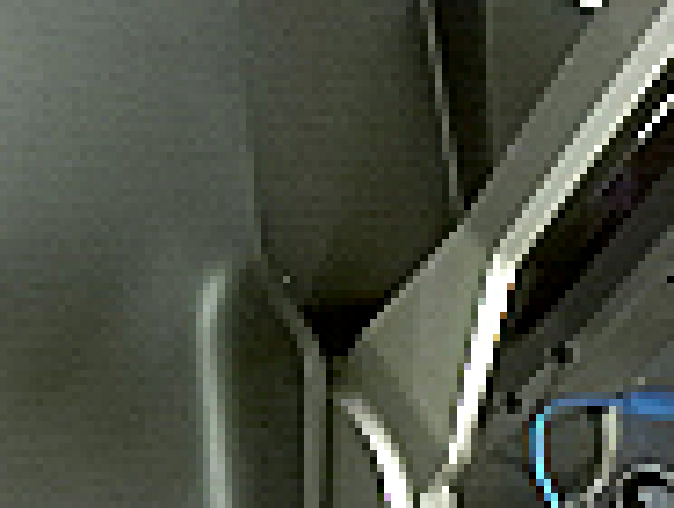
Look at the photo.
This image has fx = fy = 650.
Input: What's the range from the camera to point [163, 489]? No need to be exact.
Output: The depth is 0.30 meters.
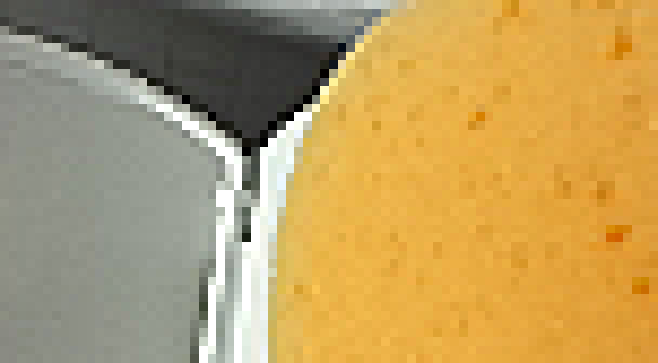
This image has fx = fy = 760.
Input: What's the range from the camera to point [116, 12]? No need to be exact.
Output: The depth is 0.87 meters.
